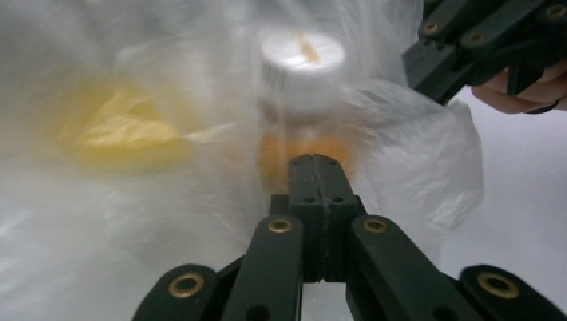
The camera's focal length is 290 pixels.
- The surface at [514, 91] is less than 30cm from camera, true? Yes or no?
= yes
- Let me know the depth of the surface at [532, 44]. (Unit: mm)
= 101
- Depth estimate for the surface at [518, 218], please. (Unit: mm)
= 255
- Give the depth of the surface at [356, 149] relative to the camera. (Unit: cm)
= 11.9
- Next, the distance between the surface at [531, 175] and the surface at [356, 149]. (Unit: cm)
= 28.2
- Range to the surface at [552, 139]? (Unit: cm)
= 33.4
